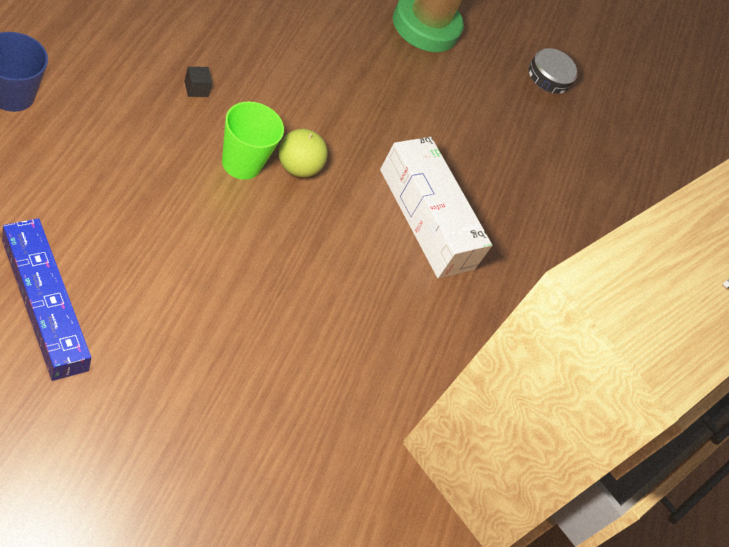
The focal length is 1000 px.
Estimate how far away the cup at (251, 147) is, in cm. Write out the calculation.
Real span ≈ 11.0 cm
Edge pixels: (249, 178), (256, 102)
Apparent span = √((256 − 249)² + (178 − 102)²) = 76 px
Depth = focal length × real span / apparent span = 1000 × 11.0 / 76 = 144.7 cm
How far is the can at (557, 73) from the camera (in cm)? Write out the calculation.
Real span ≈ 8.2 cm
Edge pixels: (533, 58), (571, 83)
Apparent span = √((571 − 533)² + (83 − 58)²) = 45 px
Depth = focal length × real span / apparent span = 1000 × 8.2 / 45 = 182.2 cm
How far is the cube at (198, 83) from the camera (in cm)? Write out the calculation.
Real span ≈ 4.4 cm
Edge pixels: (198, 96), (199, 67)
Apparent span = √((199 − 198)² + (96 − 67)²) = 29 px
Depth = focal length × real span / apparent span = 1000 × 4.4 / 29 = 151.7 cm
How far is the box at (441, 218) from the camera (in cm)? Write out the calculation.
Real span ≈ 22.0 cm
Edge pixels: (401, 142), (469, 270)
Apparent span = √((469 − 401)² + (270 − 142)²) = 145 px
Depth = focal length × real span / apparent span = 1000 × 22.0 / 145 = 151.7 cm
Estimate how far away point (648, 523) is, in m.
1.369
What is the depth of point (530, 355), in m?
1.054
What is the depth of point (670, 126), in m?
1.853
